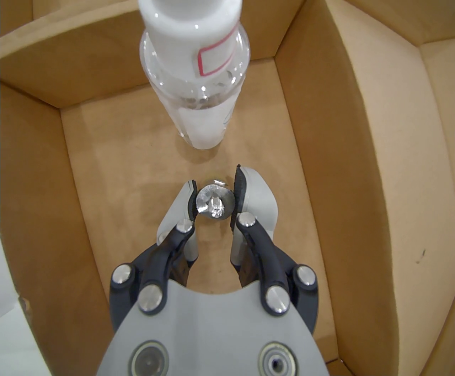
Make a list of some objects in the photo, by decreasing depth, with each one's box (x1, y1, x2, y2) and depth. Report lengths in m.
- brown cardboard box: [0, 0, 455, 376], 0.102 m
- clear plastic bottle: [139, 0, 250, 149], 0.045 m

